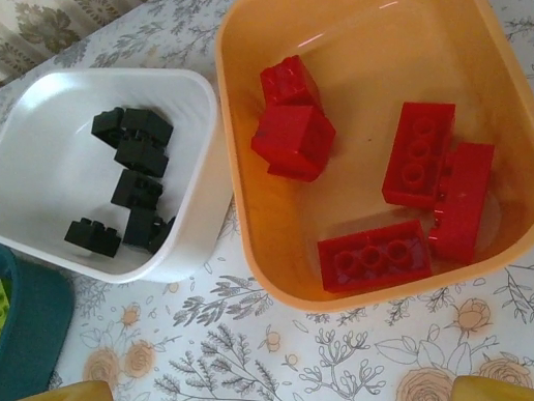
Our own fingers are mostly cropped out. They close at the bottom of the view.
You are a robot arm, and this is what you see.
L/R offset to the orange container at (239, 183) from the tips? 0.9 inches left.
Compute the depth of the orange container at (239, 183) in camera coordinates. 9.8 inches.
